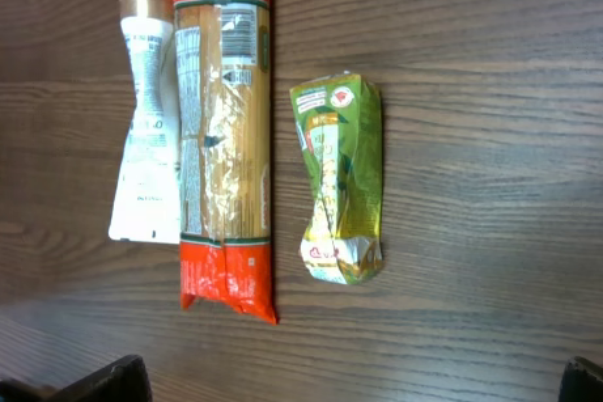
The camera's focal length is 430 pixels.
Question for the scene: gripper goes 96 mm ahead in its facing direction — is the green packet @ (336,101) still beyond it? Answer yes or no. Yes
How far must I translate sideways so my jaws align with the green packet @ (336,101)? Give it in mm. left: 11
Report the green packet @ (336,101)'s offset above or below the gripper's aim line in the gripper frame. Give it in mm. up: 30
